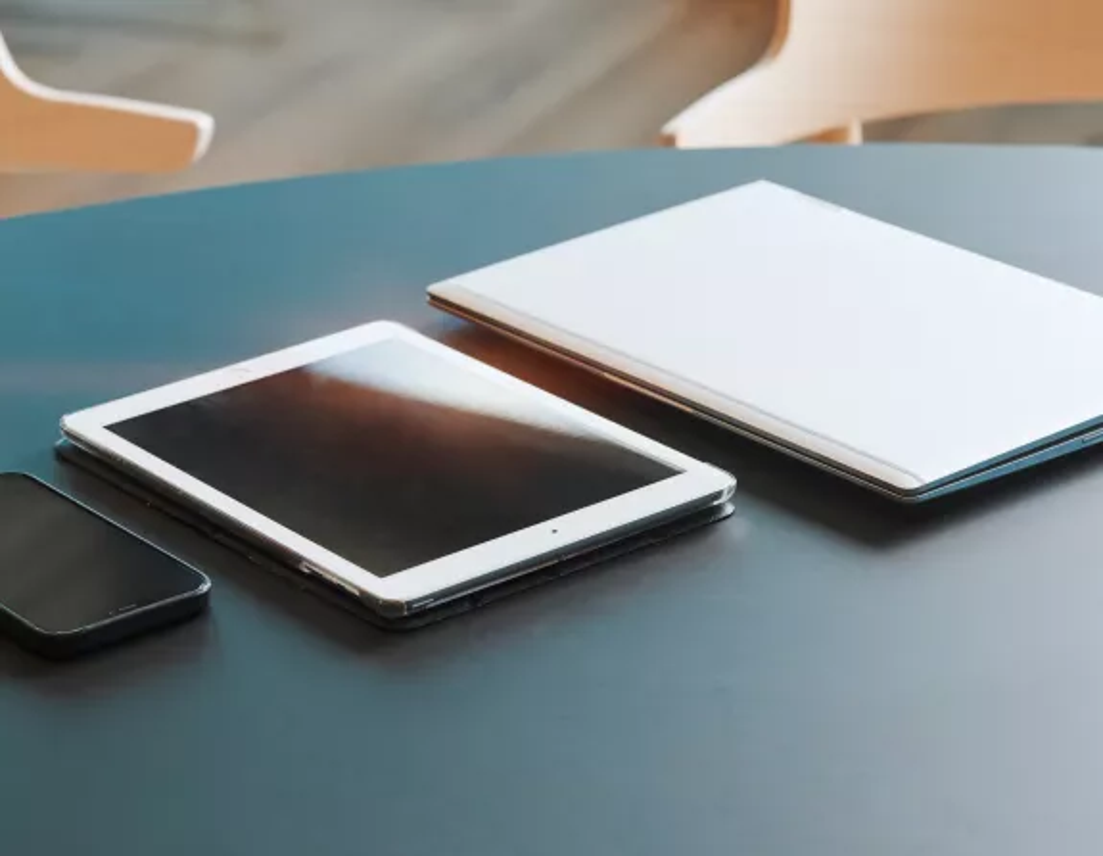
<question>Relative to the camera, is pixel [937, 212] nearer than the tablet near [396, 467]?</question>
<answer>No.</answer>
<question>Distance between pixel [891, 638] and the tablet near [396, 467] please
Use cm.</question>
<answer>22.7cm.</answer>
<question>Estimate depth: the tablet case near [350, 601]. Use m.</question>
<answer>1.191m.</answer>
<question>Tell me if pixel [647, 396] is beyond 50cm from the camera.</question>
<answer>Yes.</answer>
